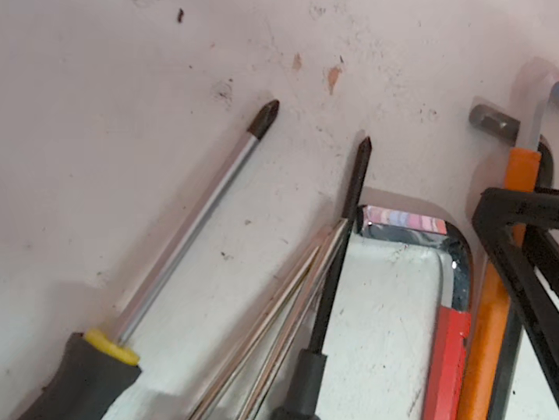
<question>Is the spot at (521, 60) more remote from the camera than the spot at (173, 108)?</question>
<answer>Yes.</answer>
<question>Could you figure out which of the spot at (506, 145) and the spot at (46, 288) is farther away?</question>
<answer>spot at (506, 145)</answer>
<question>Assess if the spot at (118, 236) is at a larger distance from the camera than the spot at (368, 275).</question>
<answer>No.</answer>
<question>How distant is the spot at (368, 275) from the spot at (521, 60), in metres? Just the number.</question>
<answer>0.101</answer>
